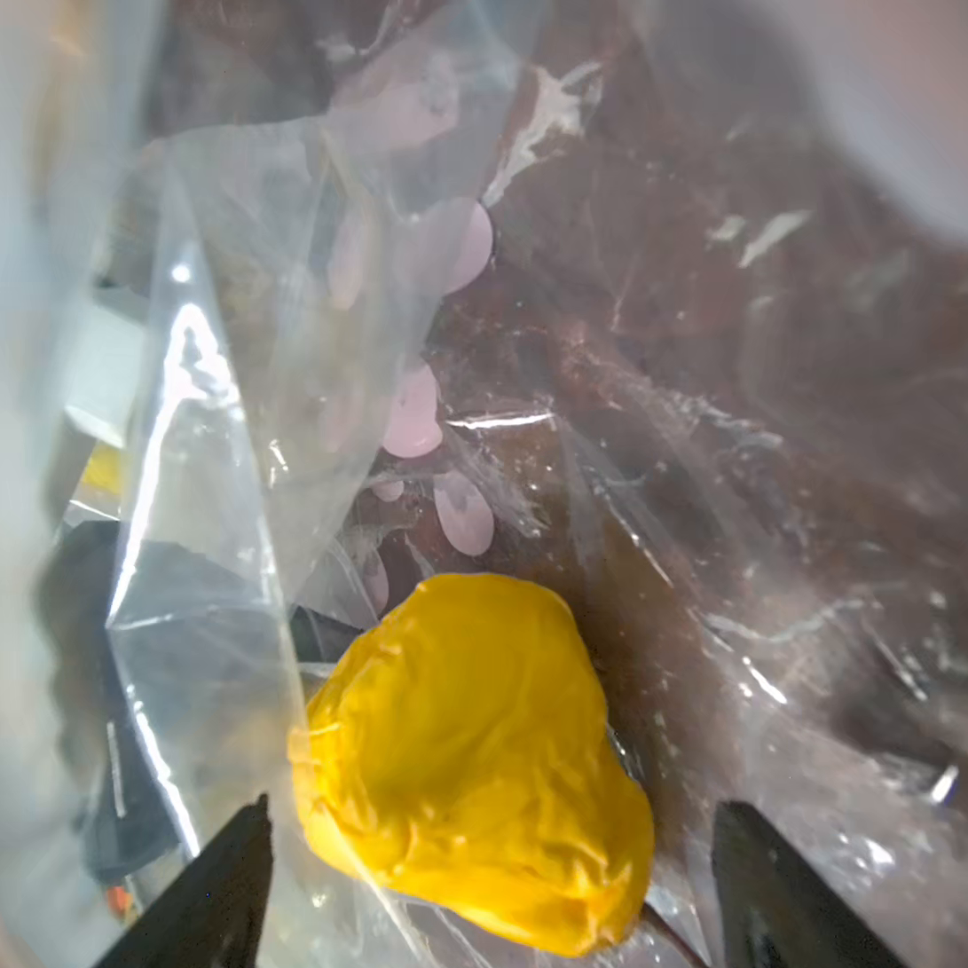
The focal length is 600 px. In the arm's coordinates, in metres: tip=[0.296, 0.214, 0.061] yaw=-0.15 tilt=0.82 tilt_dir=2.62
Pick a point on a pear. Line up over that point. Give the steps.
Pear: pixel (471, 752)
Where the gripper would land: (665, 705)
Error right in the picture ≈ -0.019 m
Error up in the picture ≈ -0.001 m
Picture right, in the arm's axes = (cos(yaw), sin(yaw)) = (cos(-0.15), sin(-0.15)) = (0.989, -0.149)
Picture up, in the arm's axes = (-sin(yaw), cos(yaw)) = (0.149, 0.989)
Move = error right × picture right + error up × picture up = -0.019 × (0.989, -0.149) + (-0.001) × (0.149, 0.989) = (-0.019, 0.002) m
New position = tip + move = (0.296, 0.214) + (-0.019, 0.002) = (0.277, 0.216) m
Distance to move = √((-0.019)² + 0.002²) = 0.019 m
Already lined up (within 0.02 m)? 0.019 < 0.02, so yes
